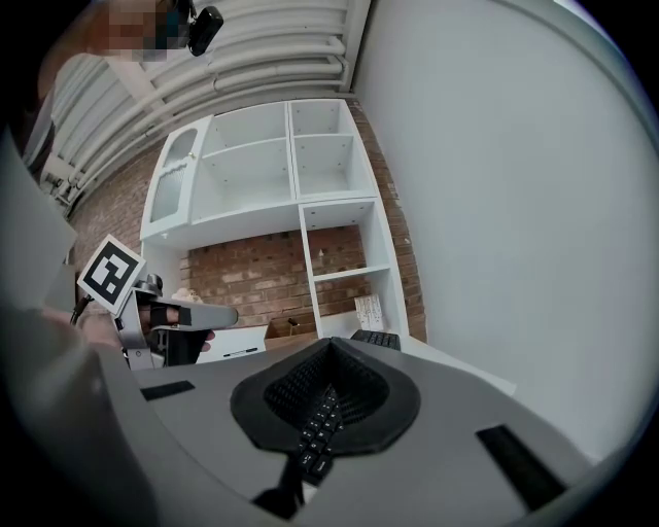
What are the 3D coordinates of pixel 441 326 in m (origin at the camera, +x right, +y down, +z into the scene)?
(0.585, 0.349, 0.690)

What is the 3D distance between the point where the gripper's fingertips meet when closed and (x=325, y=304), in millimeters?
684

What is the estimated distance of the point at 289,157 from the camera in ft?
1.743

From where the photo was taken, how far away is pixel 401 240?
2.865ft

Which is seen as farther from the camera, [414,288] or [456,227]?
[414,288]

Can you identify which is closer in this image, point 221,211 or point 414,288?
point 221,211

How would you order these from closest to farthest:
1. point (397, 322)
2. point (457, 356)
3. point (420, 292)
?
point (397, 322) < point (457, 356) < point (420, 292)

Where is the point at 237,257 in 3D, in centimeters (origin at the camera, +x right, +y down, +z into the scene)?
(-49.8, -1.8, 75.6)

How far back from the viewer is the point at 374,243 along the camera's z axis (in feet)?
2.002

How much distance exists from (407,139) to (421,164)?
195mm

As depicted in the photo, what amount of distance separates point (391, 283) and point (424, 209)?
488 millimetres

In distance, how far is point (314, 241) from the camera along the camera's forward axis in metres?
0.812

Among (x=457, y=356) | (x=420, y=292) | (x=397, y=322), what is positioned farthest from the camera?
(x=420, y=292)

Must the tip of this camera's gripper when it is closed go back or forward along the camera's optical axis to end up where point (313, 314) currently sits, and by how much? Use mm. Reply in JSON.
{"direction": "forward", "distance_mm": 507}

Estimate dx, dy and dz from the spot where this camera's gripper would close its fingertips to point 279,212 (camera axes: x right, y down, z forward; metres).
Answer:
(-0.181, -0.231, 0.432)

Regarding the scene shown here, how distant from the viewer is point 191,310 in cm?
13.5

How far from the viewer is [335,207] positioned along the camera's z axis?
0.542 m

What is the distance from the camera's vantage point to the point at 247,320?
2.351ft

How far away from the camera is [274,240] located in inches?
31.06

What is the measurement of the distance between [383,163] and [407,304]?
0.941 meters

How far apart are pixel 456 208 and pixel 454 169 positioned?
162mm

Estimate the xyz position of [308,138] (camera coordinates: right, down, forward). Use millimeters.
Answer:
(-97, -527, 562)

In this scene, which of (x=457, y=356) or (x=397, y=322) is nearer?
(x=397, y=322)

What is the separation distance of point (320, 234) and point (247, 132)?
2.496 feet

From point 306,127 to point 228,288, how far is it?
1034 millimetres

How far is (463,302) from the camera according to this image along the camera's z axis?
54.3 centimetres

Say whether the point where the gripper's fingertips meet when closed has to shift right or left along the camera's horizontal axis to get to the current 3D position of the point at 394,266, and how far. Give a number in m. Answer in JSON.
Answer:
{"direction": "right", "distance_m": 0.225}
